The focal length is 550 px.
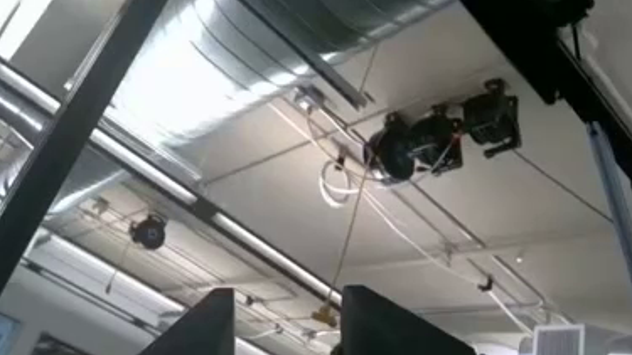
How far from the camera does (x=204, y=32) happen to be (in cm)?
154.2

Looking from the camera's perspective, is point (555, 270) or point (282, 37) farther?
point (555, 270)

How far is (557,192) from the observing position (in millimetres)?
2346

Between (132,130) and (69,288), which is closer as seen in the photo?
(132,130)

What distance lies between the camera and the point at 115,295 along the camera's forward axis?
4077 mm

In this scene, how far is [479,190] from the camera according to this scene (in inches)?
95.73

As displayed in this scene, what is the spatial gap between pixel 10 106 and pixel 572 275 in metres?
2.81

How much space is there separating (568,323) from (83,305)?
328.4 cm

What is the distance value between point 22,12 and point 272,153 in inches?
46.15

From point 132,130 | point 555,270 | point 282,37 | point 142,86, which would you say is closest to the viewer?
point 282,37

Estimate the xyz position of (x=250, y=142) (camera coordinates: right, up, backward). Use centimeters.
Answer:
(-30.4, 15.8, -248.1)

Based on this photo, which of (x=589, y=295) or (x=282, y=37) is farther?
(x=589, y=295)

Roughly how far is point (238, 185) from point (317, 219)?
0.45m

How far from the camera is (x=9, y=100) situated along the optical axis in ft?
8.00

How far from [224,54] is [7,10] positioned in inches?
36.56

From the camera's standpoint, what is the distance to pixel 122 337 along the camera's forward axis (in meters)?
4.11

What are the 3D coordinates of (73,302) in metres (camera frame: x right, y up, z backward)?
(-1.877, -0.964, -3.977)

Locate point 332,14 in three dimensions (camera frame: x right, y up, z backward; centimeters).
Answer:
(3.5, 39.1, -136.2)

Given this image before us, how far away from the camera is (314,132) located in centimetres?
234.0

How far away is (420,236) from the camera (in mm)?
2777

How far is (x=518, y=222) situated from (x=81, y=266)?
121.59 inches

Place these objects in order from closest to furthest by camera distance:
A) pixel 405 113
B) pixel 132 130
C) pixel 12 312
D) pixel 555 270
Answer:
pixel 132 130
pixel 405 113
pixel 555 270
pixel 12 312

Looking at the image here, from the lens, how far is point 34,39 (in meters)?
2.18
